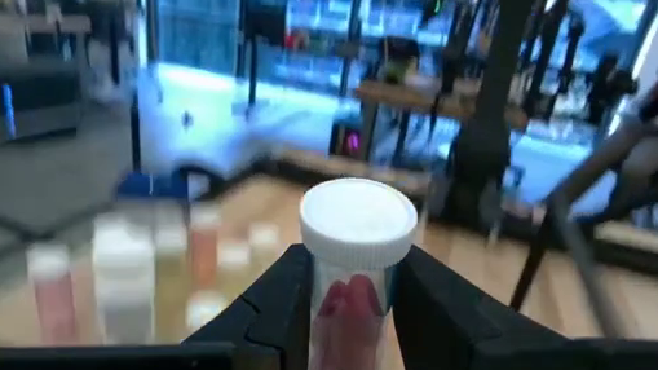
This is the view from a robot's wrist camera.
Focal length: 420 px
(1) Tell me how far into the scene the white-capped reddish bottle at <352, 285> sits, measured from the camera. In cm, please.
Solution: 9.1 cm
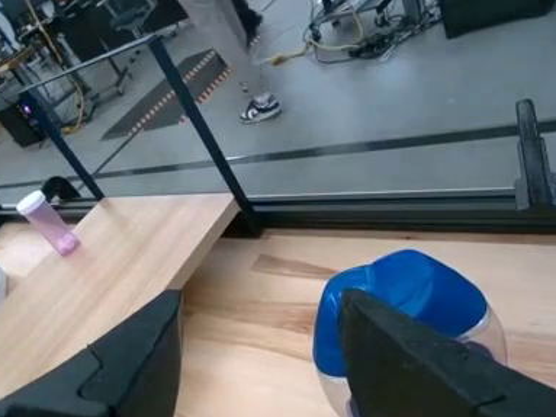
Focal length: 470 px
(2) Tell me how far into the scene the blue bottle at <434, 288> sits, measured from the camera. In cm, please.
Solution: 17.2 cm
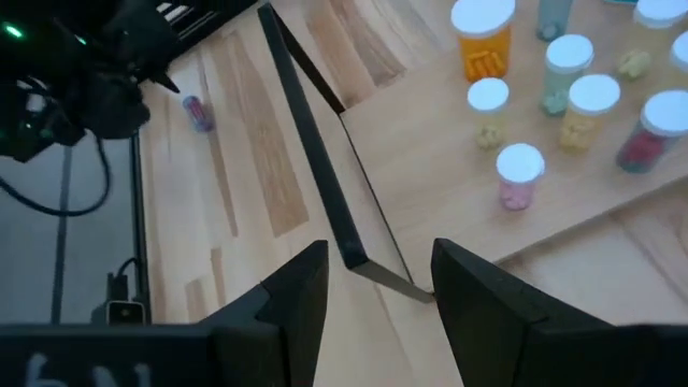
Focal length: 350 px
(3) Tell me how far into the scene the spot at <370, 38> sits, measured from the camera. In cm, please.
Solution: 44.5 cm
